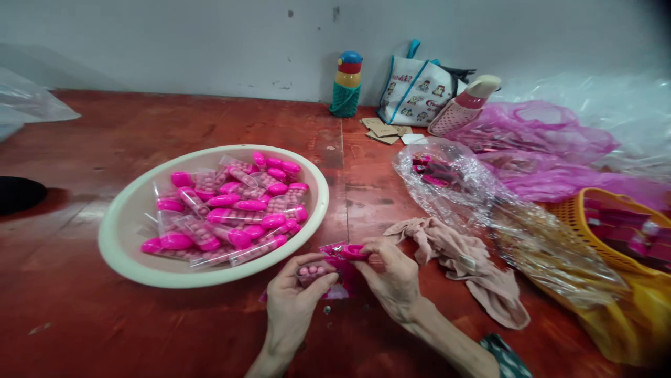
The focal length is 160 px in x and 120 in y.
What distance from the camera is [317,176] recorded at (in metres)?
0.289

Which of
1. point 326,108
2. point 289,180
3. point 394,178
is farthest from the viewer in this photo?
point 326,108

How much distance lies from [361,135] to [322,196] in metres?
0.382

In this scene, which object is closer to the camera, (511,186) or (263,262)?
(263,262)

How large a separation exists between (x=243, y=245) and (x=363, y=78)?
0.759m

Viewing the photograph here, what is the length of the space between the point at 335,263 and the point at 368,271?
0.089 m

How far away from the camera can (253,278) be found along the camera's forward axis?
0.255 metres

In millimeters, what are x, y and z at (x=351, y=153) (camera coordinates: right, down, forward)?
(36, -132, 477)

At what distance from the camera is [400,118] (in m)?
0.570

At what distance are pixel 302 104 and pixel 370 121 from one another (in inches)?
11.10

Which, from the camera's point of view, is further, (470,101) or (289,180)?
(470,101)

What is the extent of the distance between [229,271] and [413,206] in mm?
357

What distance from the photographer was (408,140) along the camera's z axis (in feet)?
1.748

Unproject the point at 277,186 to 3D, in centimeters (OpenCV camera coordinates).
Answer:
(-11.4, -0.2, 30.6)

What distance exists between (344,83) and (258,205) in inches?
21.21

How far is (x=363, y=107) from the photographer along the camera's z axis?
66.8 centimetres

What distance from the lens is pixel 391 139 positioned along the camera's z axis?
20.66 inches

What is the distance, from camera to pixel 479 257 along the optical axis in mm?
264

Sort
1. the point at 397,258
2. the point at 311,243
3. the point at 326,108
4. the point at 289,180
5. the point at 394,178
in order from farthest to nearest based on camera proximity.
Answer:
the point at 326,108
the point at 394,178
the point at 289,180
the point at 311,243
the point at 397,258

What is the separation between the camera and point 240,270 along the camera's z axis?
0.613ft

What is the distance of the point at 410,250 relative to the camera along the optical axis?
0.314 m

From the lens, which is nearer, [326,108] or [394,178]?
[394,178]

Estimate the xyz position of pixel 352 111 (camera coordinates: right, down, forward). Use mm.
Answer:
(47, -360, 582)
